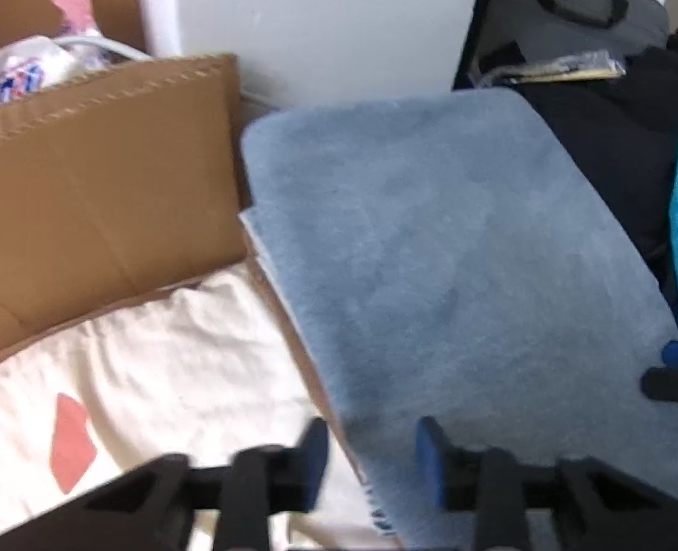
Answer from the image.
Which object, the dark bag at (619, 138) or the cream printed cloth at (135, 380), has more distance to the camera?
dark bag
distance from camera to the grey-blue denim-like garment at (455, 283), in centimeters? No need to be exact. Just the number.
22
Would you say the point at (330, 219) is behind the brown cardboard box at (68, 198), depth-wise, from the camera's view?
no
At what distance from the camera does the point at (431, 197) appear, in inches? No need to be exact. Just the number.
10
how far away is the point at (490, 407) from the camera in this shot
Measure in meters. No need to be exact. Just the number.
0.18
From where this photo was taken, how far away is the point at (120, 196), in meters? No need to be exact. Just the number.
0.28
